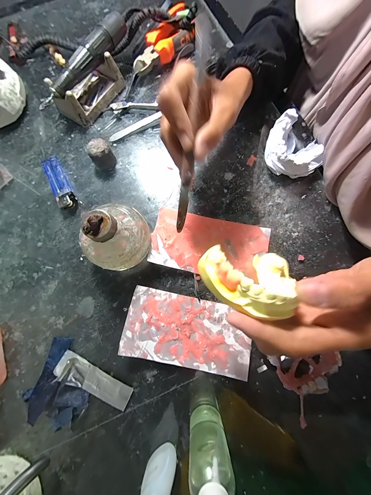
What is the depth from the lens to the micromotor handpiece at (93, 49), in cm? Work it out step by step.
Opposite edges: (123, 16), (54, 96)
Physical size across the line of sight ≈ 14.5 cm
Apparent size = √((123 - 54)² + (96 - 16)²) = 106 px
Focal length ≈ 190 px
Depth = focal length × physical size / apparent size = 190 × 14.5 / 106 = 26.0 cm
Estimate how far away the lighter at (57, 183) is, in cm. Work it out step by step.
Opposite edges: (48, 158), (70, 208)
Physical size across the line of sight ≈ 7.7 cm
Apparent size = √((70 - 48)² + (208 - 158)²) = 55 px
Depth = focal length × physical size / apparent size = 190 × 7.7 / 55 = 26.6 cm
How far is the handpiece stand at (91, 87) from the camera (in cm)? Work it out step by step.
Opposite edges: (60, 113), (116, 64)
Physical size across the line of sight ≈ 11.1 cm
Apparent size = √((116 - 60)² + (113 - 64)²) = 74 px
Depth = focal length × physical size / apparent size = 190 × 11.1 / 74 = 28.5 cm
